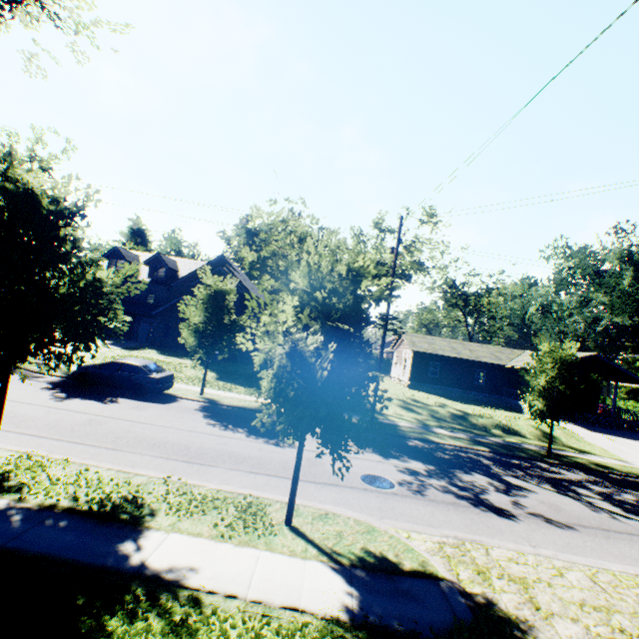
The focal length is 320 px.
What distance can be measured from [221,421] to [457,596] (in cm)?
1084

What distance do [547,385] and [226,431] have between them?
1634cm

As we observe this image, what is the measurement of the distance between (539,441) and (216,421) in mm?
20724

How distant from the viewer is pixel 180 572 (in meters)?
5.15

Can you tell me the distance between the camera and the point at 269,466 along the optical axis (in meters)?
10.1

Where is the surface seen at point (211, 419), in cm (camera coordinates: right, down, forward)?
(-479, 444, 1413)

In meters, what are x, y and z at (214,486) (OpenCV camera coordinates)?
(-2.66, 4.22, 8.07)

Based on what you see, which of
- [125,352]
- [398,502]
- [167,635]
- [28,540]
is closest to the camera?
[167,635]

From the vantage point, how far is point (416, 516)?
27.6 feet

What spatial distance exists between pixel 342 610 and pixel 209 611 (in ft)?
6.53

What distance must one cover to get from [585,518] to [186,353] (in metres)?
28.9

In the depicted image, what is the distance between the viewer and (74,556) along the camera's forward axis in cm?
512

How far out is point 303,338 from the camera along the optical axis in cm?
571

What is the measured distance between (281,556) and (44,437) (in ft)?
27.6

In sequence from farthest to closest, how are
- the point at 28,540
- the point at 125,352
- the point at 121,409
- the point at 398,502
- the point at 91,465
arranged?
the point at 125,352 > the point at 121,409 > the point at 398,502 > the point at 91,465 > the point at 28,540

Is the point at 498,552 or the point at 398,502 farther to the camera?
the point at 398,502

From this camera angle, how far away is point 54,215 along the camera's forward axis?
7680 millimetres

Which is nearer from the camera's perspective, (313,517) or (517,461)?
(313,517)

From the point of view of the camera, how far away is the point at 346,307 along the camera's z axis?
22.1 feet

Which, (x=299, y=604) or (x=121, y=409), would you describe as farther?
(x=121, y=409)

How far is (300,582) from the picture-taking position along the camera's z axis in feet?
17.6

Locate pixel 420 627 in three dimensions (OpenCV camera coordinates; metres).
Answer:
(1.54, 4.67, 4.85)

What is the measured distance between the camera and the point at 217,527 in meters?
6.43
